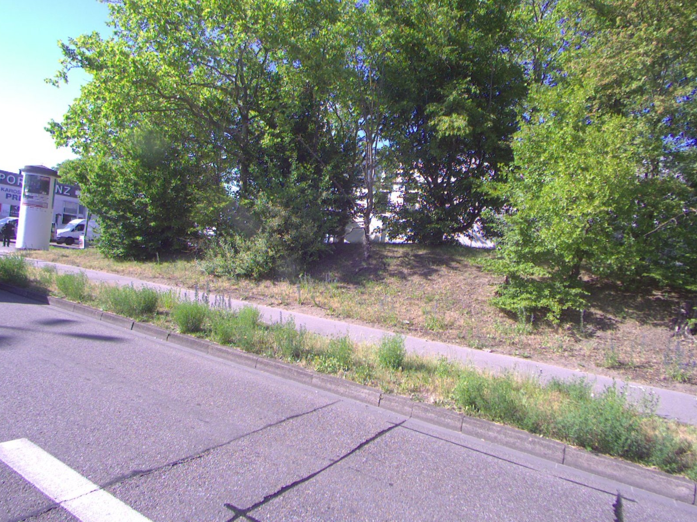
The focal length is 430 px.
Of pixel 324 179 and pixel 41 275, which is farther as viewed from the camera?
pixel 324 179

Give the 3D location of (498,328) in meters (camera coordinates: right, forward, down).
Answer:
(3.36, 9.70, 1.46)

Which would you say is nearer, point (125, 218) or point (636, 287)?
point (636, 287)

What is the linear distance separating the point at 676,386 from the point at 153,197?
621 inches

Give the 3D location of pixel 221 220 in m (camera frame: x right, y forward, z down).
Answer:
(-4.44, 14.89, -1.35)

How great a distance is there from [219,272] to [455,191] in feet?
26.7

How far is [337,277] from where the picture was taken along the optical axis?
1346 centimetres

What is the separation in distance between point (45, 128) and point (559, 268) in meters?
26.1

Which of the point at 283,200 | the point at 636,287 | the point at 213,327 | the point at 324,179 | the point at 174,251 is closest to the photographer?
the point at 213,327

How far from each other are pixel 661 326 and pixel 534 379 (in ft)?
16.7

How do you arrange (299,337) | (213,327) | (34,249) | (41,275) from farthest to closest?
(34,249) → (41,275) → (299,337) → (213,327)

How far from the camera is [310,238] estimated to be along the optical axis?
13.6m

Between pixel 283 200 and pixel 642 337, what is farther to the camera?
pixel 283 200

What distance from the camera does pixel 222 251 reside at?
14.6 metres

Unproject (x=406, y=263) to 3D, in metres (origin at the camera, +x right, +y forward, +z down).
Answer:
(1.85, 13.84, 0.09)

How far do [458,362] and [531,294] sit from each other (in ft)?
14.7

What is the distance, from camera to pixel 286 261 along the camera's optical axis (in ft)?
46.3

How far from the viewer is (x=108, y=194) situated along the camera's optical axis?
56.2ft

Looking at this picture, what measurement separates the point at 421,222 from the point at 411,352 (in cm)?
848

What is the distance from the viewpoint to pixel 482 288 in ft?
38.8

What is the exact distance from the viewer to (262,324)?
775 centimetres

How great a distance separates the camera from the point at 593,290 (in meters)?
11.0

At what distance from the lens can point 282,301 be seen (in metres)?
11.6
